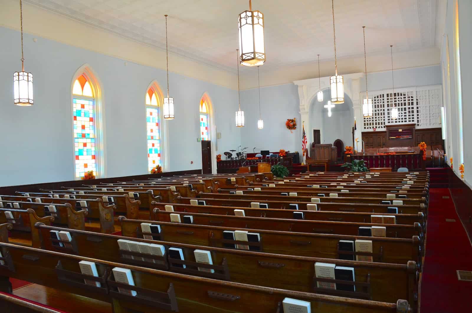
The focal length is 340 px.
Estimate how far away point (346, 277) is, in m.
1.992
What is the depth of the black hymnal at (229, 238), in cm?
302.5
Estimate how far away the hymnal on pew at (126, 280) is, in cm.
205.1
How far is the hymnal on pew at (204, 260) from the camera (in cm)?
237.5
